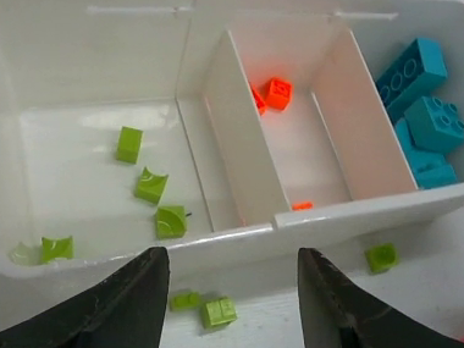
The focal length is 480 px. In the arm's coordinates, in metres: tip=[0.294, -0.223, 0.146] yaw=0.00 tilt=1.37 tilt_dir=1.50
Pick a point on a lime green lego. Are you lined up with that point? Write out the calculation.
Lime green lego: at (128, 144)
Going straight down, the gripper lands at: (169, 342)
Offset right in the image ≈ -0.037 m
Offset up in the image ≈ 0.113 m
Image right, in the arm's axes = (cos(yaw), sin(yaw)) = (cos(0.00), sin(0.00)) = (1.000, 0.000)
Image up, in the arm's axes = (-sin(yaw), cos(yaw)) = (0.000, 1.000)
Move = offset right · image right + offset up · image up = -0.037 · (1.000, 0.000) + 0.113 · (0.000, 1.000) = (-0.037, 0.113) m
Goal = tip + move = (0.294, -0.223) + (-0.037, 0.113) = (0.257, -0.110) m
Distance to move = √((-0.037)² + 0.113²) = 0.119 m
Lined up (within 0.02 m)? 0.119 ≥ 0.02, so no
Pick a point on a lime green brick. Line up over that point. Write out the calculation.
Lime green brick: at (170, 216)
Going straight down, the gripper lands at: (169, 342)
Offset right in the image ≈ -0.007 m
Offset up in the image ≈ 0.072 m
Image right, in the arm's axes = (cos(yaw), sin(yaw)) = (cos(0.00), sin(0.00)) = (1.000, 0.000)
Image up, in the arm's axes = (-sin(yaw), cos(yaw)) = (0.000, 1.000)
Move = offset right · image right + offset up · image up = -0.007 · (1.000, 0.000) + 0.072 · (0.000, 1.000) = (-0.007, 0.072) m
Goal = tip + move = (0.294, -0.223) + (-0.007, 0.072) = (0.287, -0.151) m
Distance to move = √((-0.007)² + 0.072²) = 0.072 m
Lined up already (within 0.02 m)? 0.072 ≥ 0.02, so no
